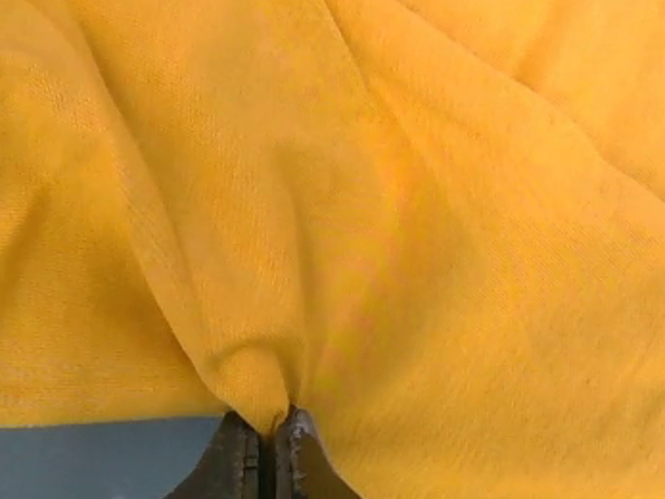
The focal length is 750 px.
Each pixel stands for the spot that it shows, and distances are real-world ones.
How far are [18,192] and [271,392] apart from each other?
57 mm

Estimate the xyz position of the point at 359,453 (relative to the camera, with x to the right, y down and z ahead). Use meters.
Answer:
(0.005, 0.040, 0.144)

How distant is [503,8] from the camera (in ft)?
0.505

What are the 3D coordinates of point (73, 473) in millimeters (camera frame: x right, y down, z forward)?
(-52, 45, 142)

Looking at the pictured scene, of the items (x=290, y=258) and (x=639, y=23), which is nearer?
(x=290, y=258)

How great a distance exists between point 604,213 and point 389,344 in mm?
51

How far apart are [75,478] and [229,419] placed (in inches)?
1.46

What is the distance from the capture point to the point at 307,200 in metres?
0.141

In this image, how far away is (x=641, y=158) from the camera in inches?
6.36

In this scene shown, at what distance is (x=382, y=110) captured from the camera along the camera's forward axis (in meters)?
0.147

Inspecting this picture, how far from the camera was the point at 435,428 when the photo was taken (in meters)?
0.147

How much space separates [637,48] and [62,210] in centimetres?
11.8

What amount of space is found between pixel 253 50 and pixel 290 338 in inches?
2.05

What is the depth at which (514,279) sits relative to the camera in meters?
0.150

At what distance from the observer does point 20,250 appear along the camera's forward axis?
0.417 ft

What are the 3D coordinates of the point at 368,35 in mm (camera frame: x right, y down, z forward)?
(6, -39, 145)

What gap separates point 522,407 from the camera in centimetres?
15.0

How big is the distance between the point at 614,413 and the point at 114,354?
10.2 centimetres

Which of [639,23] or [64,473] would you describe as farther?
[639,23]

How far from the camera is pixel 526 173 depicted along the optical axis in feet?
0.498
